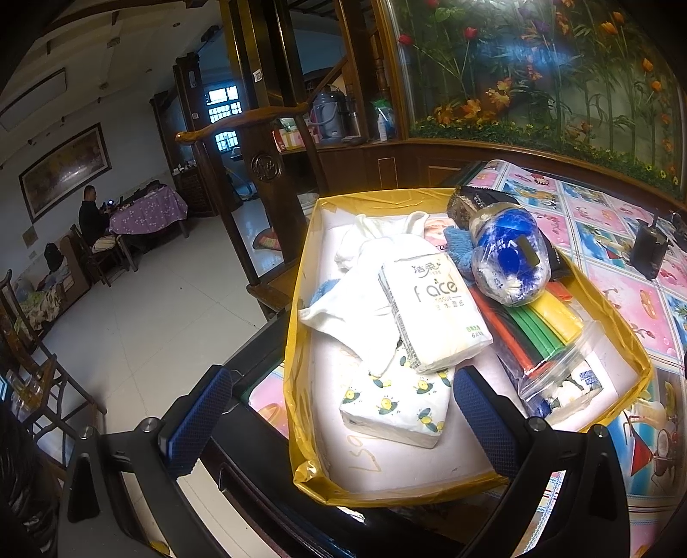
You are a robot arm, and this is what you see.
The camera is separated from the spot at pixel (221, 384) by 0.096 metres.
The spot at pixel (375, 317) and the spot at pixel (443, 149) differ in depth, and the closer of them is the spot at pixel (375, 317).
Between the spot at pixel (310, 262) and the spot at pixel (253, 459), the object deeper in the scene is the spot at pixel (310, 262).
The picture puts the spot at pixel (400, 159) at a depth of 1.405 metres.
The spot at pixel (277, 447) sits 0.142 metres from the camera.
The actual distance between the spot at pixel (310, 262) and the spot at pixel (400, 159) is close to 1.443 metres.
